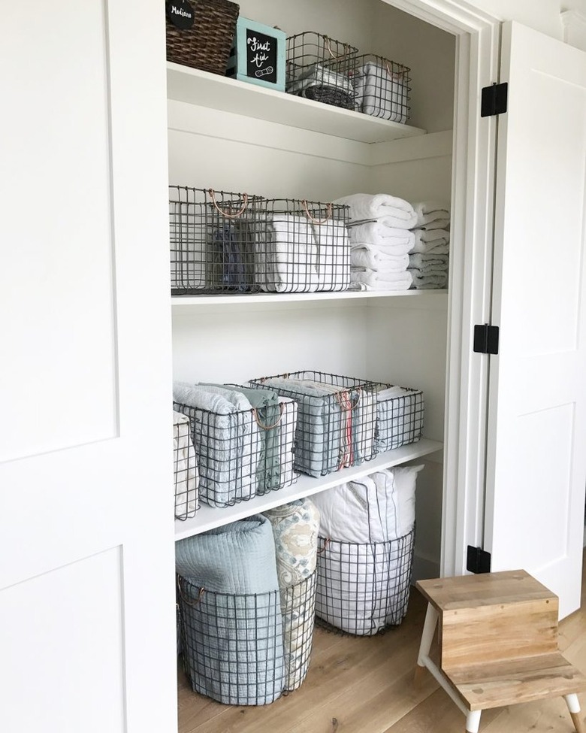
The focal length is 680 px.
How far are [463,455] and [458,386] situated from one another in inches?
8.7

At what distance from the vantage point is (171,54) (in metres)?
1.74

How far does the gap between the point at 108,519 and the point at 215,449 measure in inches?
23.8

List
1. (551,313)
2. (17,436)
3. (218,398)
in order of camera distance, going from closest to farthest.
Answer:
(17,436) → (218,398) → (551,313)

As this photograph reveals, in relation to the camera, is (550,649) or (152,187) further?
(550,649)

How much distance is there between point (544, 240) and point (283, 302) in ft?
2.93

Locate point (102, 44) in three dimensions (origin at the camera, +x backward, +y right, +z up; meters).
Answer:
(-1.13, -0.32, 0.54)

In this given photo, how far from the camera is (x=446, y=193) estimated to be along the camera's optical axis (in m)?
2.48

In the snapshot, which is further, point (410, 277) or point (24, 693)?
point (410, 277)

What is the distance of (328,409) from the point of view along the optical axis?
2125 mm

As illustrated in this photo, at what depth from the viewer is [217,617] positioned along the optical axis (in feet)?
6.24

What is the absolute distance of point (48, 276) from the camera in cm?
111

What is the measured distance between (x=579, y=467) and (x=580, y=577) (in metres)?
0.43

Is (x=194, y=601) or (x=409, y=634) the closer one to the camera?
(x=194, y=601)

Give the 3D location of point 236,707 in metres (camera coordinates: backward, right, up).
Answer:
(-1.97, -0.16, -0.99)

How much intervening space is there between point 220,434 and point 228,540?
30cm

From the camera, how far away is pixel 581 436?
241 centimetres

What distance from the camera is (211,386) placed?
2070 mm

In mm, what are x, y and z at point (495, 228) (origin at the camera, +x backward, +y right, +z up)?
(-2014, 601, 408)

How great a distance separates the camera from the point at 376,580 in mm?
2297

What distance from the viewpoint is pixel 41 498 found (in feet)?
3.68

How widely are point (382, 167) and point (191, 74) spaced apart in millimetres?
1121

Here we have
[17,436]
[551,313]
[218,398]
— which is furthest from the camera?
[551,313]
